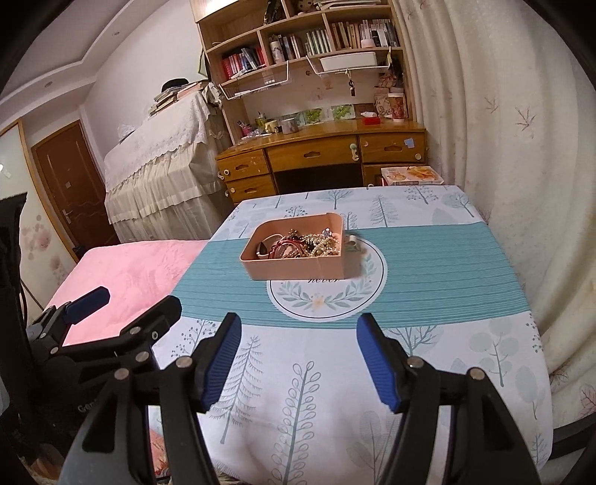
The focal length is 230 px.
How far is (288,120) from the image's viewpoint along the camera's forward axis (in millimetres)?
1149

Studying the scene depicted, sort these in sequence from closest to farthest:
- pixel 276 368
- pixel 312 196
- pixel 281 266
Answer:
pixel 276 368
pixel 281 266
pixel 312 196

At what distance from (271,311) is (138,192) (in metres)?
1.759

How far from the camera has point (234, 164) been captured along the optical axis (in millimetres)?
1228

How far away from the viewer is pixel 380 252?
1.255 feet

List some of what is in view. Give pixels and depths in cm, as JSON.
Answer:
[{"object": "tray", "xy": [298, 267], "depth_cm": 36.1}]

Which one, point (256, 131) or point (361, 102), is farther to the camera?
point (256, 131)

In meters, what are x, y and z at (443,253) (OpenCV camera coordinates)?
(0.252, -0.006, 0.341)

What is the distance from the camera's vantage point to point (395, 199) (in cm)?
50.6

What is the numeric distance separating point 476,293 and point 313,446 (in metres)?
0.302

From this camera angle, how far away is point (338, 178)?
1.233 meters

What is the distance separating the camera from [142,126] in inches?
51.30

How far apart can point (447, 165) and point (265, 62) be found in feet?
3.881

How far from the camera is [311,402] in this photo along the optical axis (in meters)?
0.221

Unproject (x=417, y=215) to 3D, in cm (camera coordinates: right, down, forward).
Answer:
(25.7, -9.1, 44.1)

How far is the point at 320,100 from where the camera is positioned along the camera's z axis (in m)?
1.310

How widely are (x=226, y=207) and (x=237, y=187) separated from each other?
21.8 cm

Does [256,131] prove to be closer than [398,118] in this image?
No
